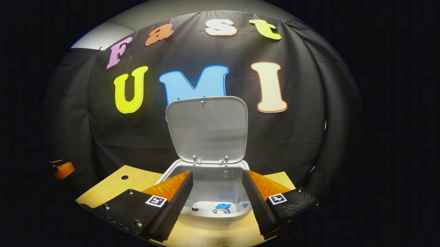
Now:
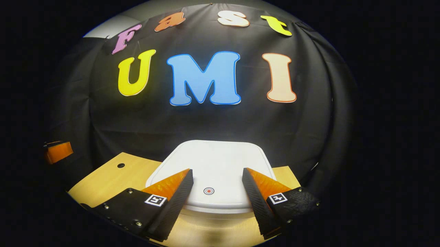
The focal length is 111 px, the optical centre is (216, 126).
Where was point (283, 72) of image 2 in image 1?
[272, 81]
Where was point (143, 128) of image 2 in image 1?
[144, 142]
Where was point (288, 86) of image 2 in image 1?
[278, 95]
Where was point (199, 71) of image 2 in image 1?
[190, 88]
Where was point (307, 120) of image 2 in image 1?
[301, 126]
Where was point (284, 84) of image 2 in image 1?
[274, 94]
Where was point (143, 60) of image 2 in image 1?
[136, 77]
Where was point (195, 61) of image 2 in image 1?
[185, 78]
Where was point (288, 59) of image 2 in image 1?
[278, 67]
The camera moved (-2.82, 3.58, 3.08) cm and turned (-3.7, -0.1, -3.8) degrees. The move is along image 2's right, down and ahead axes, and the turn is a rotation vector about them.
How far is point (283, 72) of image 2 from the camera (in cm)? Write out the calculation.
In image 1: (272, 81)
Lens distortion: too large to triangulate
Estimated depth ≈ 39.5 cm
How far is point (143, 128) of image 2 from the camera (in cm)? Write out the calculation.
In image 1: (144, 142)
Lens distortion: too large to triangulate
Estimated depth ≈ 51.1 cm
